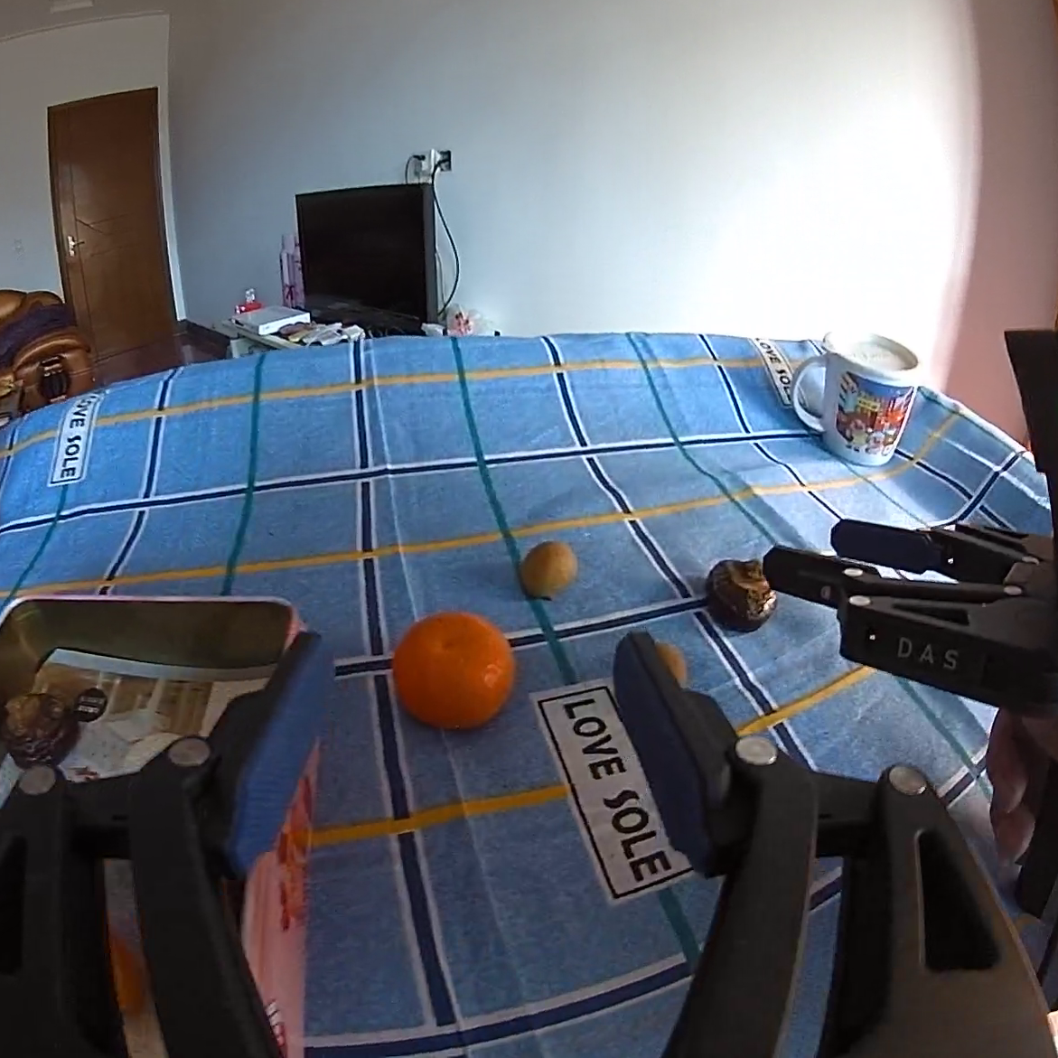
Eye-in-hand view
Prompt: Which way would you flick the orange at (454, 670), right or left from the camera's view, to shrink its gap to the printed mug?
Response: right

Prompt: In a depth image where larger numbers mean farther from the camera, which would have the smaller value, the printed mug or the orange at (454, 670)?
Response: the orange

Prompt: A caption banner slides in from one edge of the photo. From which edge, bottom or top, must it come to cover the orange at (454, 670) before the printed mug?
Response: bottom

Prompt: Rotate the picture 90 degrees clockwise: which edge, bottom or top, is the printed mug now closer to?
Response: bottom

Prompt: Suppose a cable pulls the printed mug and the orange at (454, 670) toward the lens at the same speed. Does the orange at (454, 670) arrive first?
Response: yes

